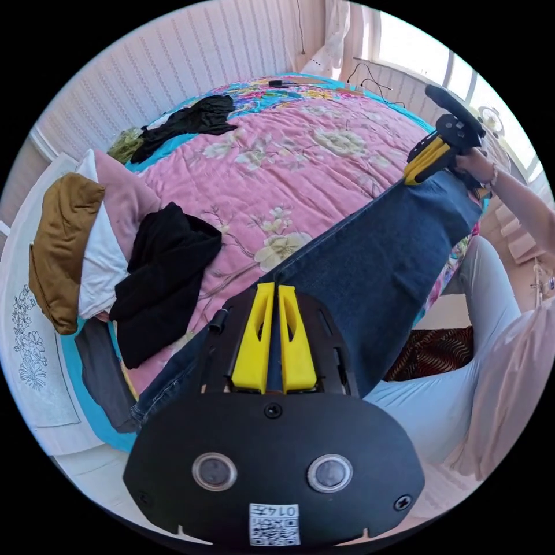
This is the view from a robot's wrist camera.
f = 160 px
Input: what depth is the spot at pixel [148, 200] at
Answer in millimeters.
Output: Roughly 261 mm
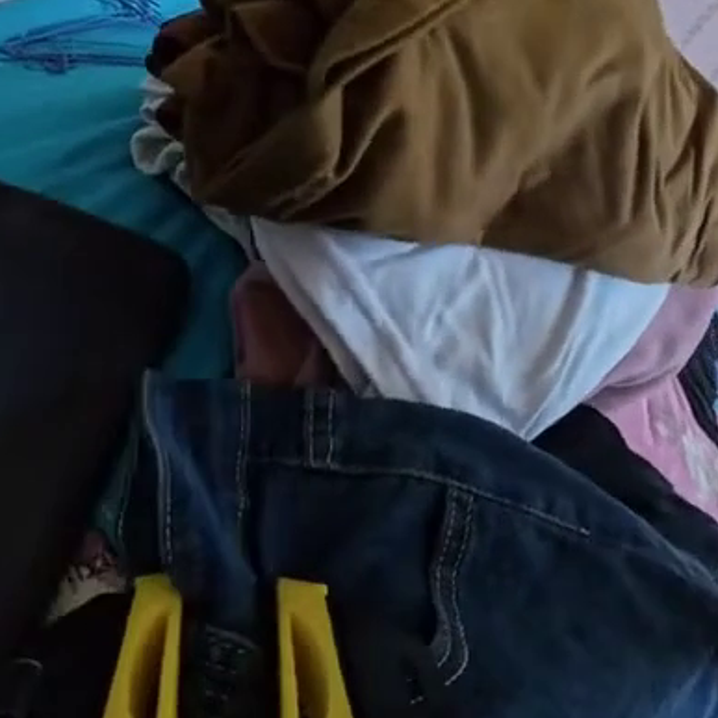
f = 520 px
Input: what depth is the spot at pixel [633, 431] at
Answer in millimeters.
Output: Roughly 455 mm
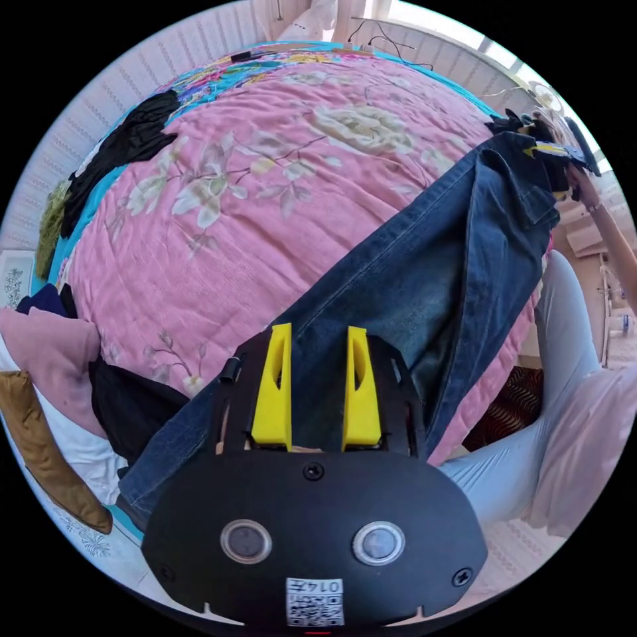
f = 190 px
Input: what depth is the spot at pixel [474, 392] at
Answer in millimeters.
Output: Roughly 167 mm
